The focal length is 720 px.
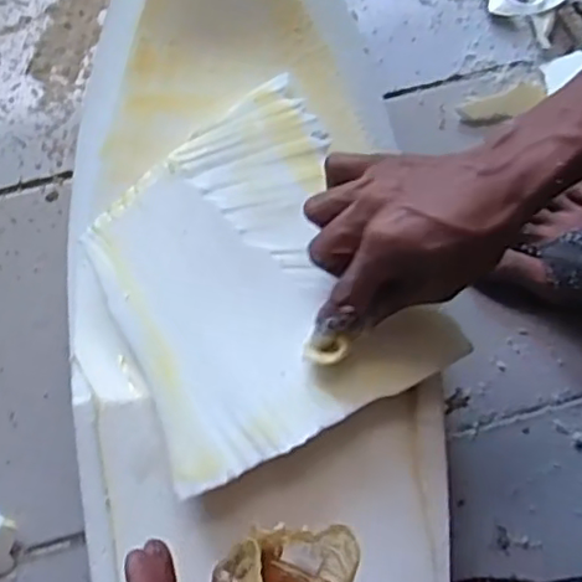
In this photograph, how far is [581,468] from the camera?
61.5cm

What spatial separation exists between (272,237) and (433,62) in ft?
0.96

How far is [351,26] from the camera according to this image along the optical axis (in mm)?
667

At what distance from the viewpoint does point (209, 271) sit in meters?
0.48

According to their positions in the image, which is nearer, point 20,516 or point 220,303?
point 220,303

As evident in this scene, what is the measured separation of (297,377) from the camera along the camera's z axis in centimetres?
46.7

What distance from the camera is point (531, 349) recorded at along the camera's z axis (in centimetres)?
63.0

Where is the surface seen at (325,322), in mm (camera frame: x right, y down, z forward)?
(20, 17, 455)

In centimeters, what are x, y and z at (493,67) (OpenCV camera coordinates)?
(19.0, -21.5, 67.6)

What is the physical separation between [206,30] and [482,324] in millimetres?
336

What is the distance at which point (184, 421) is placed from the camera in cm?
45.9

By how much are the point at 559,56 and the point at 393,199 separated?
359mm

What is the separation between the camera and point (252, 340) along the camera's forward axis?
47.4 centimetres

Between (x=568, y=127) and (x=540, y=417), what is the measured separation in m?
0.29

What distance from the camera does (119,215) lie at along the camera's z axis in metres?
0.49

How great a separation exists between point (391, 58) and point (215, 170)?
260mm

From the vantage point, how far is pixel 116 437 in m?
0.47

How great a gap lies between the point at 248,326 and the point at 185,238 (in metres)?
0.07

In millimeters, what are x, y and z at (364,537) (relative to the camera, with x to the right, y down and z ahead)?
(43, 152, 483)
